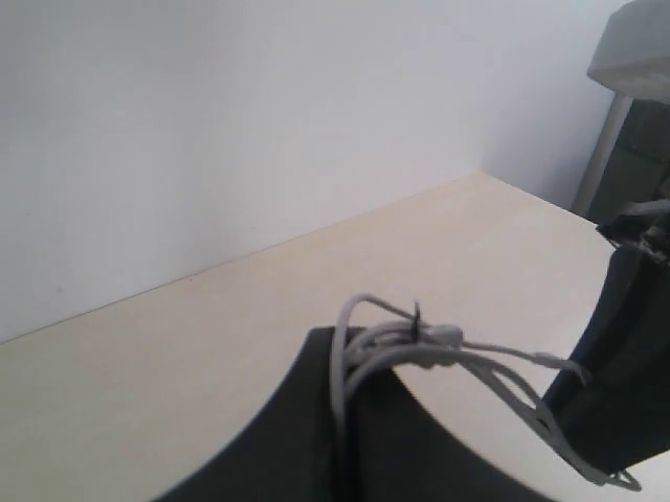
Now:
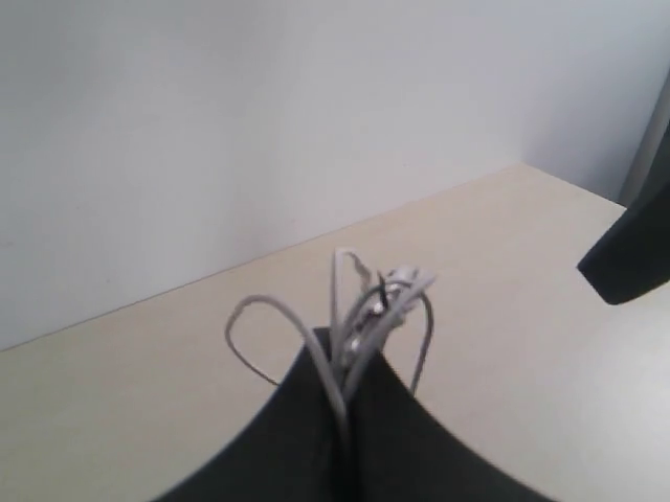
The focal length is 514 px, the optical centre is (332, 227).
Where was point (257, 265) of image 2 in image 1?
[218, 272]
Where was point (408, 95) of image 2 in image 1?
[370, 105]
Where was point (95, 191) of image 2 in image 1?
[50, 197]
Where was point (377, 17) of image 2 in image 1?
[339, 27]
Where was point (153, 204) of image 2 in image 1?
[111, 210]
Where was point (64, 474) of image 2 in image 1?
[15, 488]
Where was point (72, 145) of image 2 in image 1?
[26, 149]
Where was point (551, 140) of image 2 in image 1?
[507, 151]
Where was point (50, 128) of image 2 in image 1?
[3, 131]
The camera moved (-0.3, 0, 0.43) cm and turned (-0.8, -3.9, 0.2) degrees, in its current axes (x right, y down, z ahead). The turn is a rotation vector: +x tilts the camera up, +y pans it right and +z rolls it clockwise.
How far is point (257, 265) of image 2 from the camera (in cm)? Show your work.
Same point in image 1: (218, 272)
Lens distortion: small
Without the rotation = (218, 272) rotated by (0.8, 3.9, -0.2) degrees = (254, 265)
Disparity in x = 254 − 257 = -3 px, too small to triangulate
Estimated depth ≈ 71.3 cm
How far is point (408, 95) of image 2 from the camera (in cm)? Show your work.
Same point in image 1: (370, 105)
Lens distortion: small
Without the rotation = (370, 105) rotated by (0.8, 3.9, -0.2) degrees = (405, 96)
Disparity in x = 405 − 408 = -3 px, too small to triangulate
Estimated depth ≈ 73.8 cm
